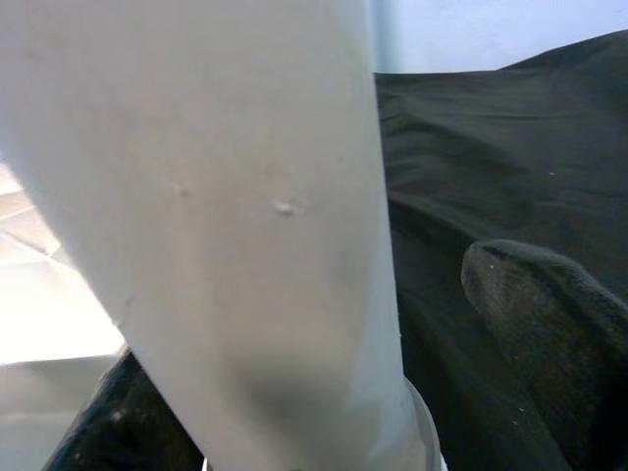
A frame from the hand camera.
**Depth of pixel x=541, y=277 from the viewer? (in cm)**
Approximately 7.1 centimetres.

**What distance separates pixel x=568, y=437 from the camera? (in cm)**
Approximately 6.4 centimetres.

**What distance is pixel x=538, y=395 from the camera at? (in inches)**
Approximately 2.8 inches.

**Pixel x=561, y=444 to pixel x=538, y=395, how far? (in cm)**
Approximately 0.8 centimetres.

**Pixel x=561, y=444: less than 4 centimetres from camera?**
No.

